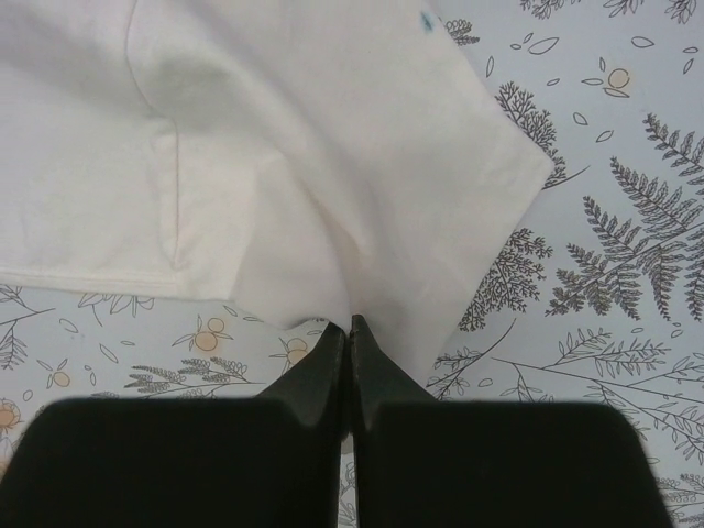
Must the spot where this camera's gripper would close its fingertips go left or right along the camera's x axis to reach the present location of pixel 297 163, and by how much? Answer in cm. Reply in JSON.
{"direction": "left", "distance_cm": 2.1}

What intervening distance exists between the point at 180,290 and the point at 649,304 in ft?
0.702

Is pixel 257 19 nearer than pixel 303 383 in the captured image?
No

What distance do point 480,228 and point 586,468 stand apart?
162 mm

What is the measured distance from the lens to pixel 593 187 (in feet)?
0.582

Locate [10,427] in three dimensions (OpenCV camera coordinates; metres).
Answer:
(-0.196, 0.091, 0.245)

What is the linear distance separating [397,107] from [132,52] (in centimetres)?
10.3

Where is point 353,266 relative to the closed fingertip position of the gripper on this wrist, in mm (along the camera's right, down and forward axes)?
(2, -20, 36)

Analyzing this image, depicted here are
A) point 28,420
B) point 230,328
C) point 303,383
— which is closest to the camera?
point 303,383

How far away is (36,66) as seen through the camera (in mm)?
178

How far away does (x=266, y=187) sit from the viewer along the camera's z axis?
183 mm

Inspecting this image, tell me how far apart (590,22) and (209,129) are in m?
0.154

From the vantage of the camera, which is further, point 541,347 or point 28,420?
point 28,420

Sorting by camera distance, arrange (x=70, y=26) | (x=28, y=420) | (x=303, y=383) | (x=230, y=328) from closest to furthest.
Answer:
(x=303, y=383), (x=70, y=26), (x=230, y=328), (x=28, y=420)

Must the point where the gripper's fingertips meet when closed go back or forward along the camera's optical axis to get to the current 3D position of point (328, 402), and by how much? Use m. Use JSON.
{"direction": "back", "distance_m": 0.072}

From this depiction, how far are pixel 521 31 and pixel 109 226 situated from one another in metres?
0.196

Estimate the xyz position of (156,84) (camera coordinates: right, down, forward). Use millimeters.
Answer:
(-76, -72, 167)

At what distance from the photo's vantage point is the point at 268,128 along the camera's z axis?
172 mm

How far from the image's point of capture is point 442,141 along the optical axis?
17.5 cm

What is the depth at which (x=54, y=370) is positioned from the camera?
231mm

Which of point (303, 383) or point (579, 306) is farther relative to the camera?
point (579, 306)

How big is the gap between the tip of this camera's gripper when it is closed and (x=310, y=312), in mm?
44

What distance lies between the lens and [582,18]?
0.528 feet

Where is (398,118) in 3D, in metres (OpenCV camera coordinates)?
(0.019, -0.061, 0.175)

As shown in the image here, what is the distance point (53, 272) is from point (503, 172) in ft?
0.710

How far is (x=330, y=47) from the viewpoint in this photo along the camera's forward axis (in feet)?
0.555

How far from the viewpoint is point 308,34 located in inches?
6.62
